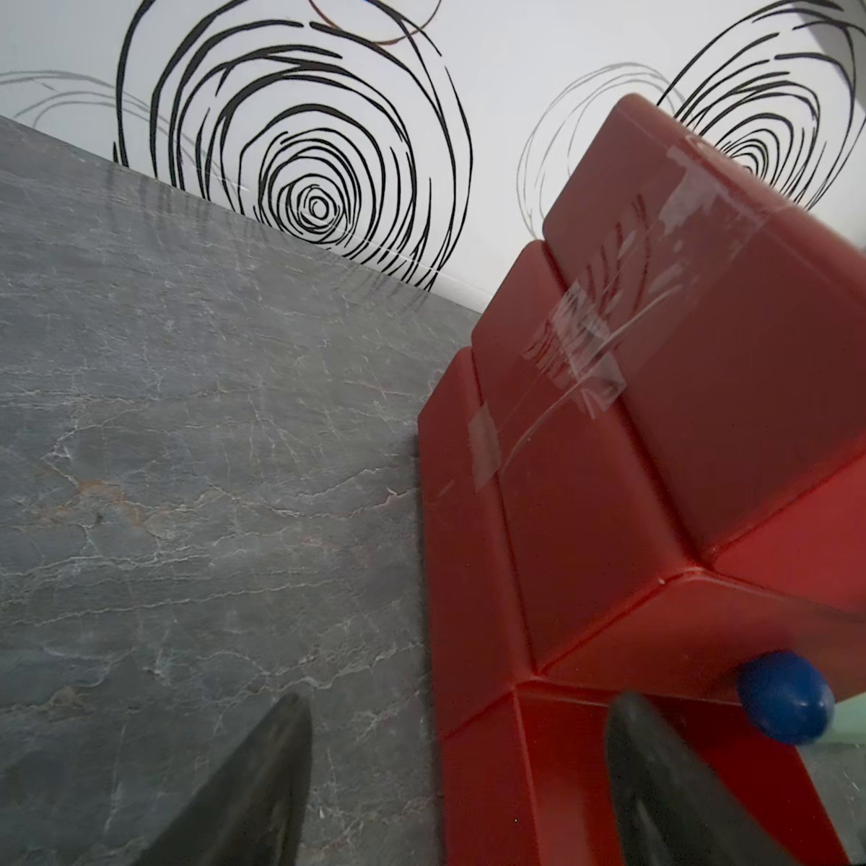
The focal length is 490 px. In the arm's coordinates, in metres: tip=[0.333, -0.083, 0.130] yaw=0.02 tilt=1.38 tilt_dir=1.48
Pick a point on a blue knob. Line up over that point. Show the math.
Blue knob: at (781, 687)
Where the gripper would land: (264, 857)
Gap right in the image ≈ 0.142 m
Gap up in the image ≈ 0.040 m
Image right, in the arm's axes = (cos(yaw), sin(yaw)) = (cos(0.02), sin(0.02)) = (1.000, 0.020)
Image up, in the arm's axes = (-sin(yaw), cos(yaw)) = (-0.020, 1.000)
Move = gap right * image right + gap up * image up = 0.142 * (1.000, 0.020) + 0.040 * (-0.020, 1.000) = (0.141, 0.043) m
Goal = tip + move = (0.333, -0.083) + (0.141, 0.043) = (0.474, -0.040) m
Length of the move = sqrt(0.141^2 + 0.043^2) = 0.147 m
Lined up before moving (within 0.02 m)? 0.147 >= 0.02, so no
